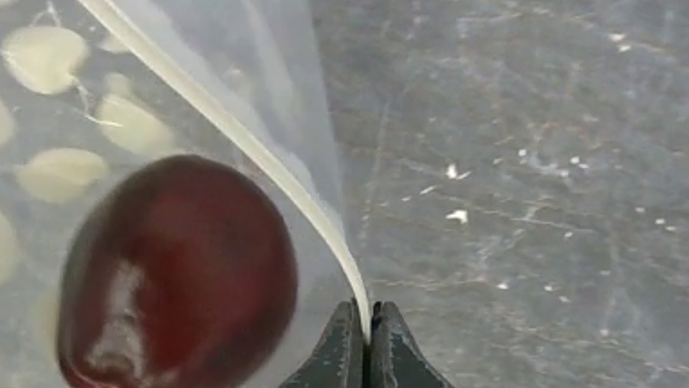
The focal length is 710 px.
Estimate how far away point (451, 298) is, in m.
0.39
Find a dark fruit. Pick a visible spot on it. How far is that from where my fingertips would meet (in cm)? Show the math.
Where the fingertips would meet: at (367, 311), depth: about 14.9 cm
Dark fruit: at (179, 287), depth: about 20.7 cm
Forward = object depth - fingertip depth = 20.7 - 14.9 = 5.8 cm
Right of the fingertips: about -5.6 cm
Down from the fingertips: about 0.0 cm
Straight-line distance = sqrt(forward^2 + right^2 + down^2) = sqrt(5.8^2 + (-5.6)^2 + 0.0^2) = 8.1 cm
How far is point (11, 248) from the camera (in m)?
0.37
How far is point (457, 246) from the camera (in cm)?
39.4
